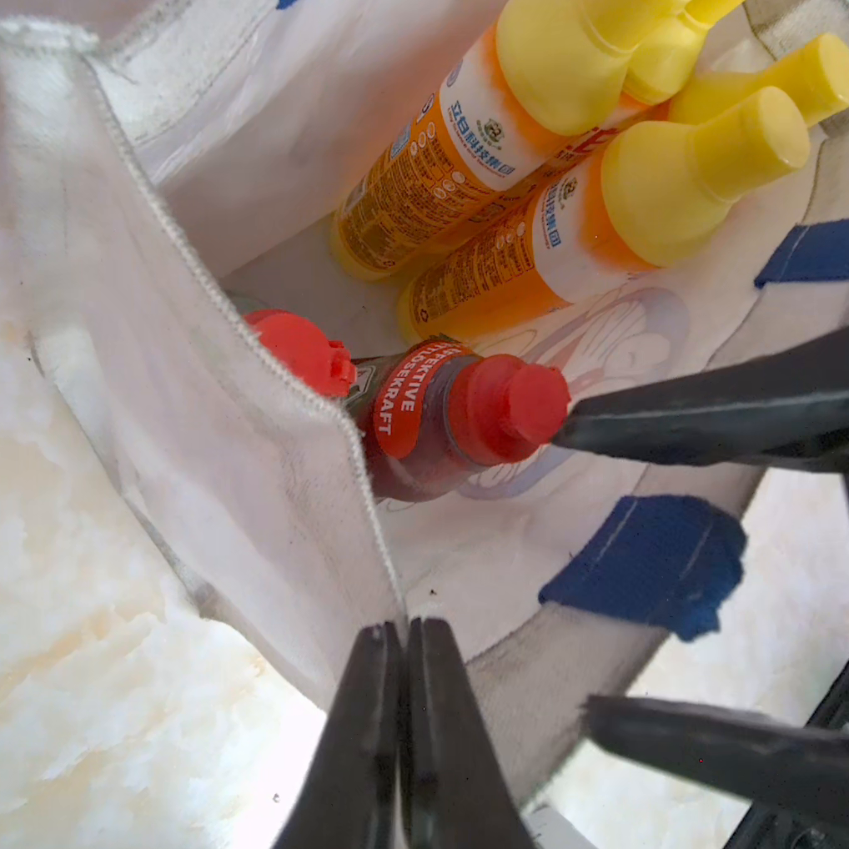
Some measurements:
the round red cap at (510, 394) fingertip range ... 8 cm
the red bottle at (449, 412) fingertip range ... 8 cm
